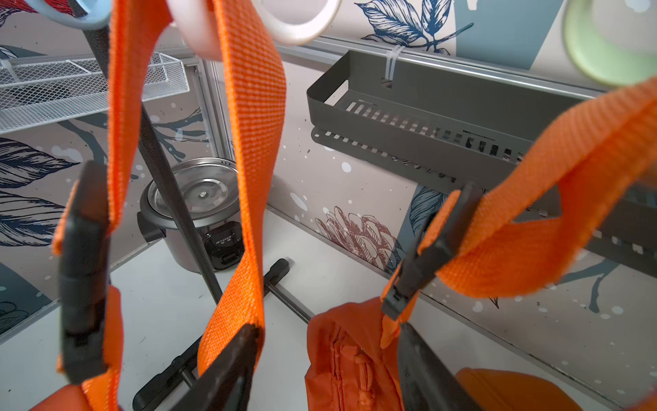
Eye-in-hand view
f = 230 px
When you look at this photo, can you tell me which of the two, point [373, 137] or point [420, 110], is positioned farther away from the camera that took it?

Point [420, 110]

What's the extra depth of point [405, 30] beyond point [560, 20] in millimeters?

80mm

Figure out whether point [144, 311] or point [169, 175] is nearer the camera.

Point [169, 175]

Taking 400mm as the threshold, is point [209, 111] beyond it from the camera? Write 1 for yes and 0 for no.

1

